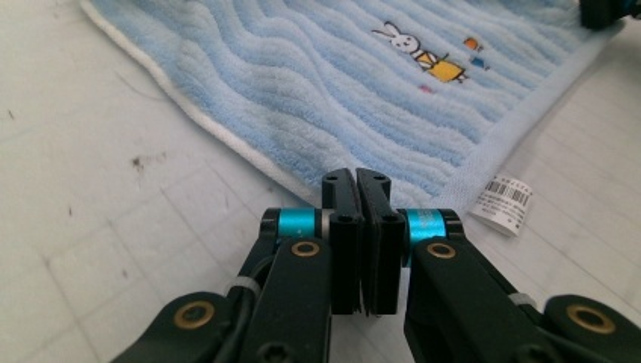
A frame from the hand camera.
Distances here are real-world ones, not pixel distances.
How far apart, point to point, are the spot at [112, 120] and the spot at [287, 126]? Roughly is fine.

7cm.

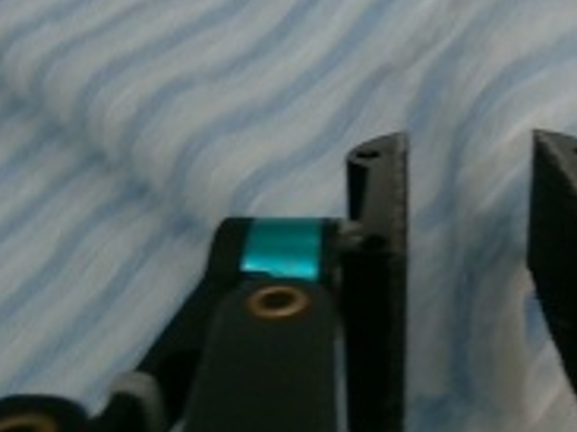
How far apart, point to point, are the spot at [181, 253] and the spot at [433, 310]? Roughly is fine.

6cm.

